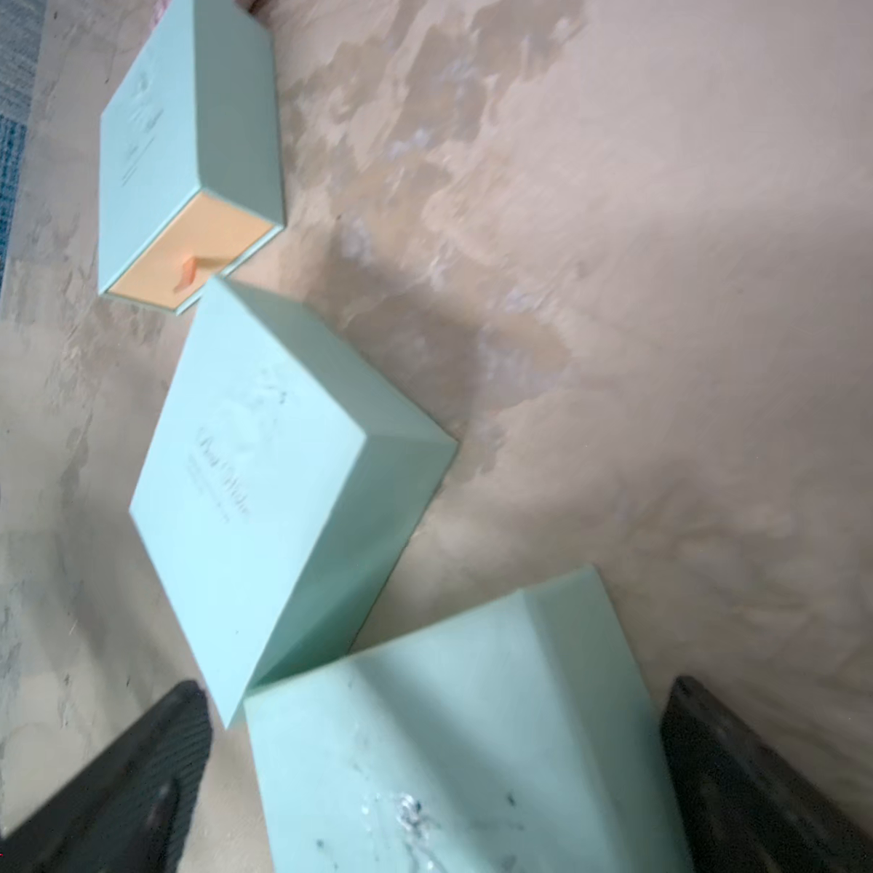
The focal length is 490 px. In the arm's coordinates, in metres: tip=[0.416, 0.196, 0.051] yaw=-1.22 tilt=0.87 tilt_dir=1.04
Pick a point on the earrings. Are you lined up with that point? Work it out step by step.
Earrings: pixel (408, 812)
Where the gripper would land if lowered straight down: (435, 712)
Error right in the image: about -0.006 m
Error up in the image: about -0.018 m
Image right, in the arm's axes = (cos(yaw), sin(yaw)) = (cos(-1.22), sin(-1.22)) = (0.344, -0.939)
Image up, in the arm's axes = (-sin(yaw), cos(yaw)) = (0.939, 0.344)
Move = error right * image right + error up * image up = -0.006 * (0.344, -0.939) + (-0.018) * (0.939, 0.344) = (-0.019, -0.001) m
New position = tip + move = (0.416, 0.196) + (-0.019, -0.001) = (0.397, 0.195) m
Length of the move = sqrt((-0.019)^2 + (-0.001)^2) = 0.019 m
Lined up (within 0.02 m)? 0.019 < 0.02, so yes
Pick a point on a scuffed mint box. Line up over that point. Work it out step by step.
Scuffed mint box: pixel (497, 718)
Where the gripper would land if lowered straight down: (435, 712)
Error right in the image: about 0.015 m
Error up in the image: about 0.002 m
Image right, in the arm's axes = (cos(yaw), sin(yaw)) = (cos(-1.22), sin(-1.22)) = (0.344, -0.939)
Image up, in the arm's axes = (-sin(yaw), cos(yaw)) = (0.939, 0.344)
Move = error right * image right + error up * image up = 0.015 * (0.344, -0.939) + 0.002 * (0.939, 0.344) = (0.007, -0.013) m
New position = tip + move = (0.416, 0.196) + (0.007, -0.013) = (0.423, 0.183) m
Length of the move = sqrt(0.007^2 + (-0.013)^2) = 0.015 m
Already lined up (within 0.02 m)? 0.015 < 0.02, so yes
